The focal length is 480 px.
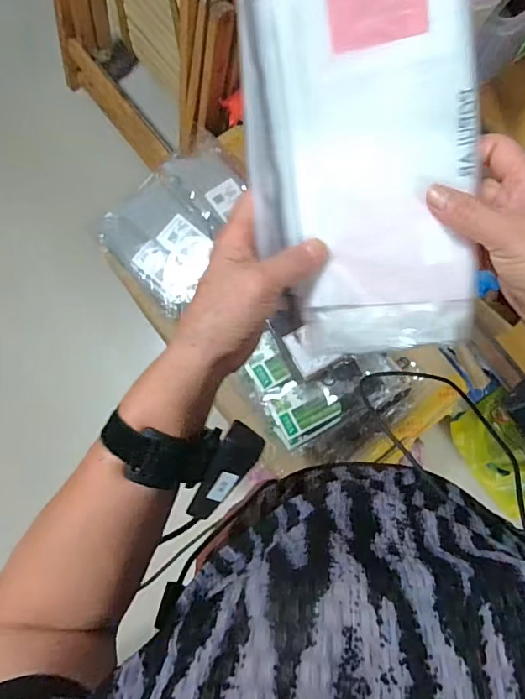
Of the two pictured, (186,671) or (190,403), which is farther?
(190,403)

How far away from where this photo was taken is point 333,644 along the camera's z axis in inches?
7.17

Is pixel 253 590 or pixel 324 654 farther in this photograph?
pixel 253 590

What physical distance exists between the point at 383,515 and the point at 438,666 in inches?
4.40

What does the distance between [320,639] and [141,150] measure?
1.392 meters

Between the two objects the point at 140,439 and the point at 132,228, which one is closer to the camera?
the point at 140,439

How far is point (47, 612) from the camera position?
284 mm

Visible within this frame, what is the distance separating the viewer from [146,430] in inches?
12.12

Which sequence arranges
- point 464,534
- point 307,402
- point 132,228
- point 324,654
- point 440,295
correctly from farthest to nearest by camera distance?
point 132,228 → point 307,402 → point 440,295 → point 464,534 → point 324,654

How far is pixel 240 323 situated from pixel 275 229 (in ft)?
0.244

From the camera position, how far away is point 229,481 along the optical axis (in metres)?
0.338

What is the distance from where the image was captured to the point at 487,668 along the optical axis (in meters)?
0.172

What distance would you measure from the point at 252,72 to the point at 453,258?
0.551 ft

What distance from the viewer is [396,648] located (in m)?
0.183

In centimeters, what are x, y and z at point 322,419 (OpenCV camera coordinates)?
(9.9, 11.4, 74.9)

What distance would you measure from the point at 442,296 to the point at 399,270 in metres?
0.034

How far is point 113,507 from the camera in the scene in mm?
305

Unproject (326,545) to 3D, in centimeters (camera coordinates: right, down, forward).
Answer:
(3.5, 10.3, 24.3)

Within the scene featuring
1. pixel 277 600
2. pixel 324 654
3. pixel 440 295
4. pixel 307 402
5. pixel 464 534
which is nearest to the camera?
pixel 324 654

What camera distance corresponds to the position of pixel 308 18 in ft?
0.921

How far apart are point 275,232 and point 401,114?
0.107 meters

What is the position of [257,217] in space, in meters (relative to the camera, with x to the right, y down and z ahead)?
(-0.001, -0.085, 0.317)

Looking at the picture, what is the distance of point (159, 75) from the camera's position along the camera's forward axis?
4.470ft
